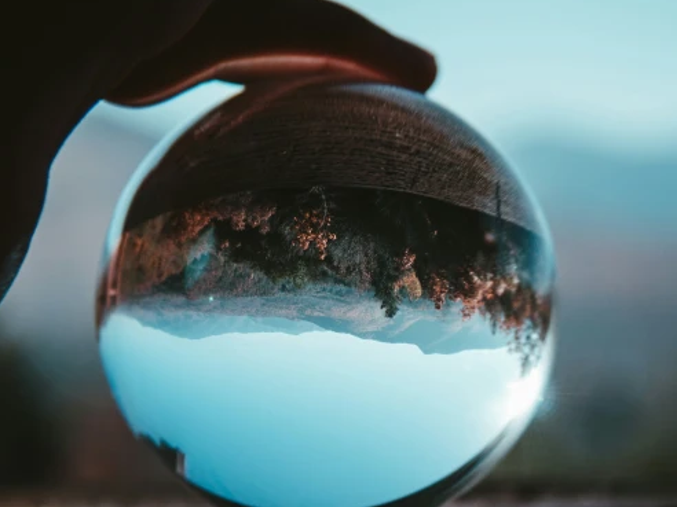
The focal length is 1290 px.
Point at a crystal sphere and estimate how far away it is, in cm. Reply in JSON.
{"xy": [328, 307], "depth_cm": 21.0}
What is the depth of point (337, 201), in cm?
21.6
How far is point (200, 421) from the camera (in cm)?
22.1
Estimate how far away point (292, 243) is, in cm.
21.4
